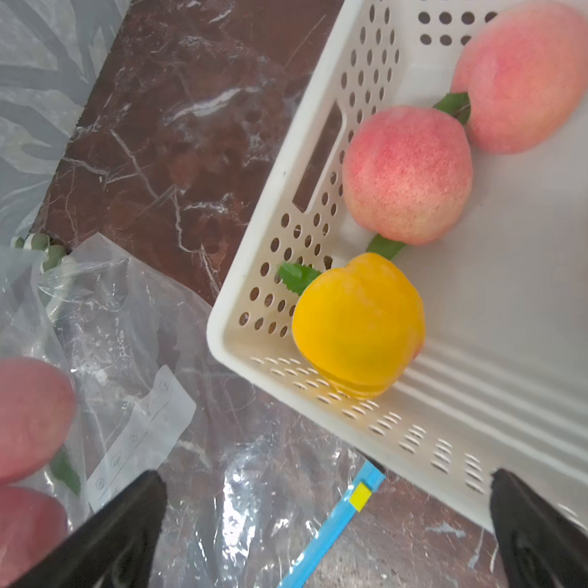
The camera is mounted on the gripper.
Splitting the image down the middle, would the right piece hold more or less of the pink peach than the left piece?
more
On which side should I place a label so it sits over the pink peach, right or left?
right
